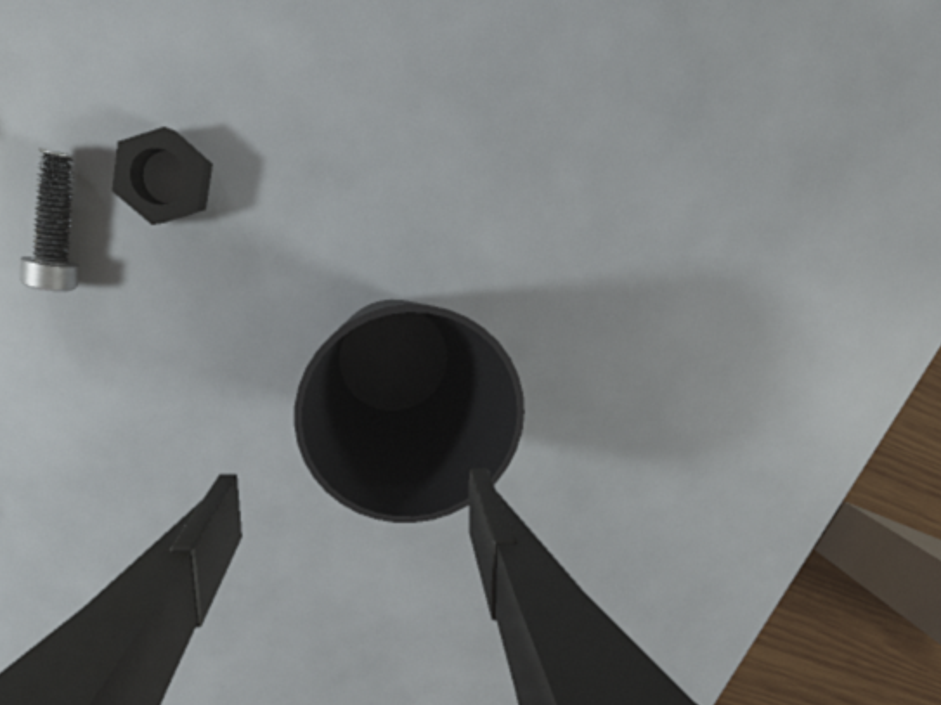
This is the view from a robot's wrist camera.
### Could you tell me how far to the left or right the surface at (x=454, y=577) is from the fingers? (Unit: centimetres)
right 4.9 centimetres

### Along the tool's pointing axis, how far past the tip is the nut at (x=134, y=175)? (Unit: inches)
approx. 6.2 inches

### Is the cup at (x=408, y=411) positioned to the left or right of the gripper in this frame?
right

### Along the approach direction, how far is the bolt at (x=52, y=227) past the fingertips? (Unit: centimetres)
approx. 15.1 centimetres

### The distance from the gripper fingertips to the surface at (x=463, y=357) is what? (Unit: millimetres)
approx. 156 millimetres

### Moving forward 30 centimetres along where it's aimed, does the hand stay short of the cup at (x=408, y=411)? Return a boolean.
false

